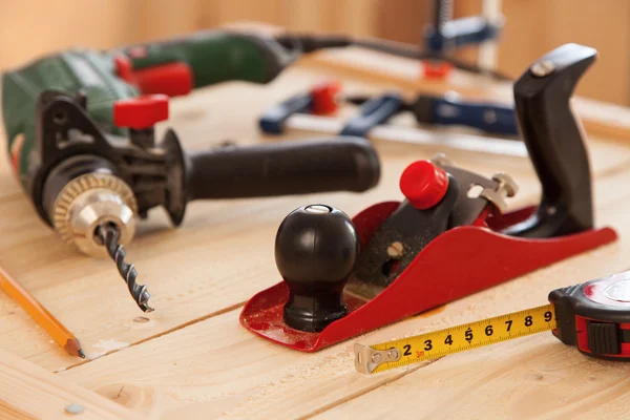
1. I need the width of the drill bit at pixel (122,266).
0.7 centimetres
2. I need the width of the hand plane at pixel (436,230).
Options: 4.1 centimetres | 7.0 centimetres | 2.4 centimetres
7.0 centimetres
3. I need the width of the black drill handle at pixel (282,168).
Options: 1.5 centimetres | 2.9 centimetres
2.9 centimetres
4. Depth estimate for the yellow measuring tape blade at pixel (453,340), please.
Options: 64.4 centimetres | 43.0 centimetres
64.4 centimetres
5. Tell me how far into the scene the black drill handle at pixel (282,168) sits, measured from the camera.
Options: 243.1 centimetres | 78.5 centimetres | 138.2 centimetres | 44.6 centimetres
78.5 centimetres
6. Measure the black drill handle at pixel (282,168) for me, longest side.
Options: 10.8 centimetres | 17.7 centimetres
10.8 centimetres
